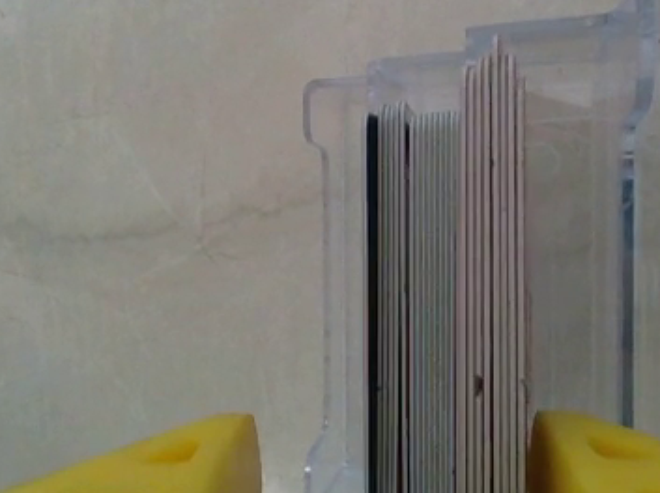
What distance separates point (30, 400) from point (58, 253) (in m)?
0.050

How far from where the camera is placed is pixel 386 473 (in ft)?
0.328

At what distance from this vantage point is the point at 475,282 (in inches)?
3.51

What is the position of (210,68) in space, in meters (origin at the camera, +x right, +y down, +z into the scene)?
(-0.034, -0.052, 0.210)

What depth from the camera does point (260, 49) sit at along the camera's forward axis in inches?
7.99

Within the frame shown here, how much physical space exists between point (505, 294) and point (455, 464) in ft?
0.072

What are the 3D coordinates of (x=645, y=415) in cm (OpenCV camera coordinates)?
(7.4, 4.0, 17.2)

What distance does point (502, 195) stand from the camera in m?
0.087

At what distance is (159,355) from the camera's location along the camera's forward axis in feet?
0.743

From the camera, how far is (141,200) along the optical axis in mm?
225

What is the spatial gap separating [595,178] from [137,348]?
14.3 cm

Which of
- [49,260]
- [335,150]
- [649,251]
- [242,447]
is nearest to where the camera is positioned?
[242,447]

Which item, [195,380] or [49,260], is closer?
[195,380]

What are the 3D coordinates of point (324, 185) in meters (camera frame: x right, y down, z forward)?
(-0.001, -0.017, 0.198)

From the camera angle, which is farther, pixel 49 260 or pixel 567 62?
pixel 49 260

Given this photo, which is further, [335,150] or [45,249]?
[45,249]

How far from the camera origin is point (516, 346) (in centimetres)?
8.7

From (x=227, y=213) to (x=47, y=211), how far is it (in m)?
0.068

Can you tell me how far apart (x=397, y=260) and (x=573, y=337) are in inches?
3.74

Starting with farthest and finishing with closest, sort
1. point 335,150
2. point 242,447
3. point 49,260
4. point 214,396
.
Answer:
point 49,260
point 214,396
point 335,150
point 242,447

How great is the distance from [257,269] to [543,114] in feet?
0.292

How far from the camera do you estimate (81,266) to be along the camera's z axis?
0.237 metres

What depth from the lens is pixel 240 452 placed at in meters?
0.086
